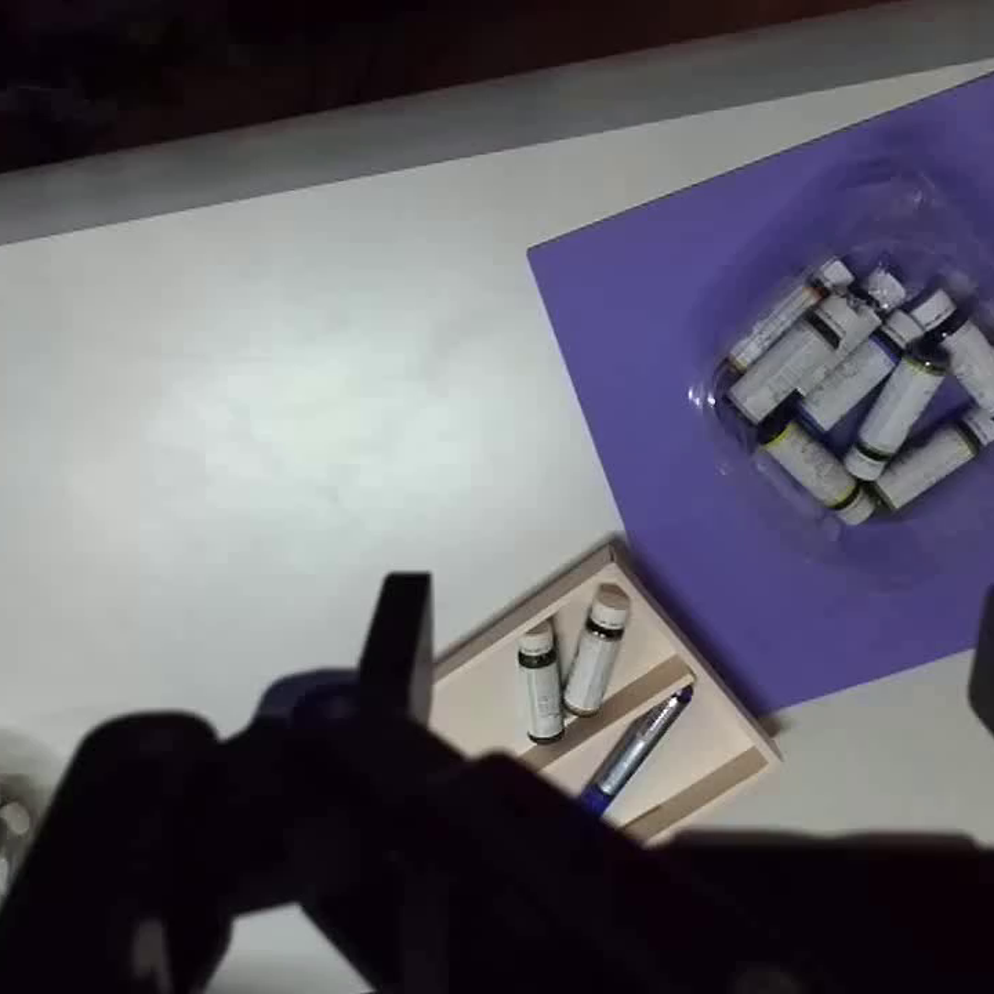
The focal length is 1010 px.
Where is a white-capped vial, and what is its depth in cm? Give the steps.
Location: (972, 432)
Edges: (878, 496), (992, 420)
Span in the image = sqrt((992 - 878)^2 + (496 - 420)^2) = 137 px
Real span: about 7.3 cm
Distance = focal length * real span / span in the image = 1010 * 7.3 / 137 = 53.8 cm
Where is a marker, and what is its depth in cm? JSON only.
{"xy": [646, 729], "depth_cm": 63.5}
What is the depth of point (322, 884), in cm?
11.6
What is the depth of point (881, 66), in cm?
52.2
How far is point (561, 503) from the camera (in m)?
0.602
